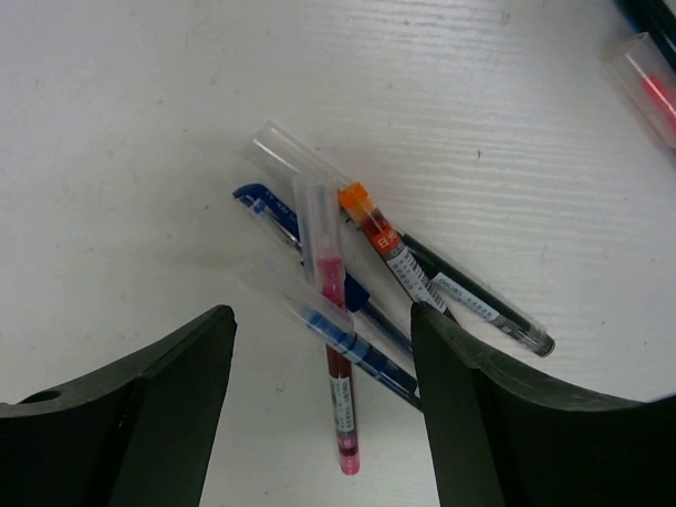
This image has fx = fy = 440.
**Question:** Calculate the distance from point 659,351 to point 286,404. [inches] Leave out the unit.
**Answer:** 6.3

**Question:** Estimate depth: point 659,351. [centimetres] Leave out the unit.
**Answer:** 17.7

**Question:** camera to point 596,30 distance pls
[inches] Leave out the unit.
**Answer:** 5.6

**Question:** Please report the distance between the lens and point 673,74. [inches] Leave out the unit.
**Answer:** 5.4

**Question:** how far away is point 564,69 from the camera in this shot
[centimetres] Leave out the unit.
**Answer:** 14.6

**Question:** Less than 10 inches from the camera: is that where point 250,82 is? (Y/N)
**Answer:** Y

